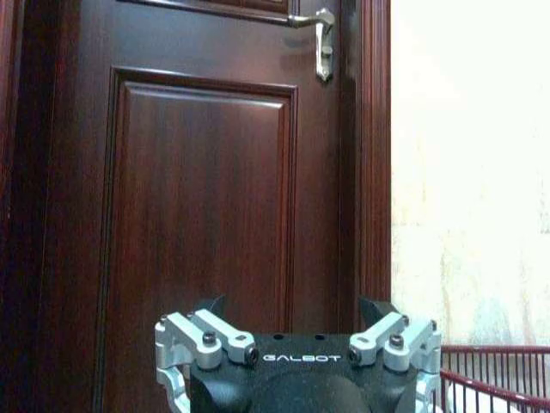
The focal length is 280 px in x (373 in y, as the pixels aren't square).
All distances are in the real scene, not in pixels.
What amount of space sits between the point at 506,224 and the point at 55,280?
3.405ft

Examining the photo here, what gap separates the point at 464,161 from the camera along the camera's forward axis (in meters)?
0.659

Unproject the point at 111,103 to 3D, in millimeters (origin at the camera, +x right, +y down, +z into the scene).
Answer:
(-394, -184, 642)

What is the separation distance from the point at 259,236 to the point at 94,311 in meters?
0.390

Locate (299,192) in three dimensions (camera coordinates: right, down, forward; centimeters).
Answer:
(4.7, -3.2, 69.8)

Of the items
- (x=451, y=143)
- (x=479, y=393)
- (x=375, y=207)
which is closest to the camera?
(x=479, y=393)

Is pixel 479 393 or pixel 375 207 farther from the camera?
pixel 375 207

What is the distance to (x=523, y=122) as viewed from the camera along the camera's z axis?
689 millimetres

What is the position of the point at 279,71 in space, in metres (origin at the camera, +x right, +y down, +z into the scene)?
(-0.003, -0.262, 0.708)

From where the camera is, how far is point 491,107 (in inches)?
26.68

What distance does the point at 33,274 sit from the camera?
1.885 feet

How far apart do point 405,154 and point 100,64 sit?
719mm

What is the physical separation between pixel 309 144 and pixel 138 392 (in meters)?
0.591

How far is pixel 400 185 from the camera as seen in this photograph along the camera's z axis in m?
0.629

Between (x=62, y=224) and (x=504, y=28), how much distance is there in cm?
110.4

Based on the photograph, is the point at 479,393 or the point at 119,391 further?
the point at 119,391

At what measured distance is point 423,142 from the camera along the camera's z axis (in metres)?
0.644

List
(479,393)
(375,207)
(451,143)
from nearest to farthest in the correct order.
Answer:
1. (479,393)
2. (375,207)
3. (451,143)

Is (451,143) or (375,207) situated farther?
(451,143)

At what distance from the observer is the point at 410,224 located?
627mm

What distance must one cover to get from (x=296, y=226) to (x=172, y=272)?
11.97 inches

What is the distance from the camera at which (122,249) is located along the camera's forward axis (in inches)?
24.82

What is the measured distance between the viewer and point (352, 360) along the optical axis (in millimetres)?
126
